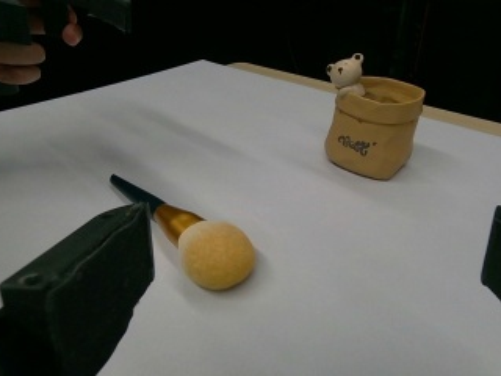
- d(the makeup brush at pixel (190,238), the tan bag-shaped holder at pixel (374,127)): 18.0 cm
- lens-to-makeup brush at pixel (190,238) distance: 21.8 cm
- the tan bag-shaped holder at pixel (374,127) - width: 7.3 cm
